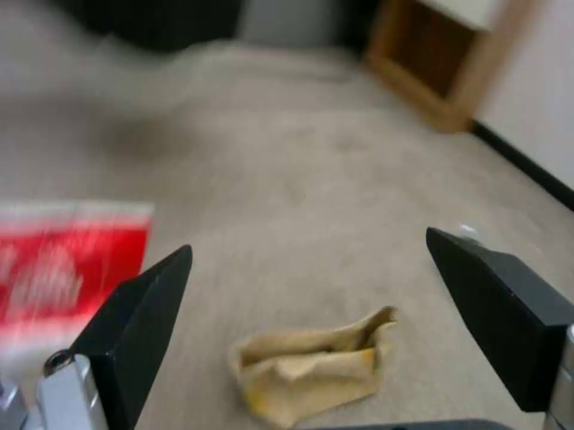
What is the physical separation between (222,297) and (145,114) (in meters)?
0.375

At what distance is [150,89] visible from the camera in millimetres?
661

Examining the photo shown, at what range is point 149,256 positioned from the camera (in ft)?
1.221

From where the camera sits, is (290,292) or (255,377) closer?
(255,377)

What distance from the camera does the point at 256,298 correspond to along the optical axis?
38.4cm

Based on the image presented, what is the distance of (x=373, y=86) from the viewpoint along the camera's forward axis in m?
1.332

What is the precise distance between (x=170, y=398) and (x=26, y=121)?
1.404ft

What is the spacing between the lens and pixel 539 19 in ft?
3.476

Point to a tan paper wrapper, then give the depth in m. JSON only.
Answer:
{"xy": [311, 371], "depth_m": 0.289}

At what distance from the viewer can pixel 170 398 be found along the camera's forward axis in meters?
0.278

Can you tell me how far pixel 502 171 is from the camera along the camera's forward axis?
1.131m

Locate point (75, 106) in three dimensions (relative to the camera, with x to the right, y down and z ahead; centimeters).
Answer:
(-38.2, -14.4, 53.0)

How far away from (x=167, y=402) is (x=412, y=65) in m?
1.332

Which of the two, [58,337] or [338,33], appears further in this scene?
[338,33]

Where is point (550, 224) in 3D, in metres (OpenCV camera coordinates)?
(0.837, 0.032, 0.922)

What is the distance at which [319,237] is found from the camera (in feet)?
1.669

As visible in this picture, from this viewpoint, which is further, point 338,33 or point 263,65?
point 338,33

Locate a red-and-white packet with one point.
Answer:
(66,281)

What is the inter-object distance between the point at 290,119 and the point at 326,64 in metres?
0.571
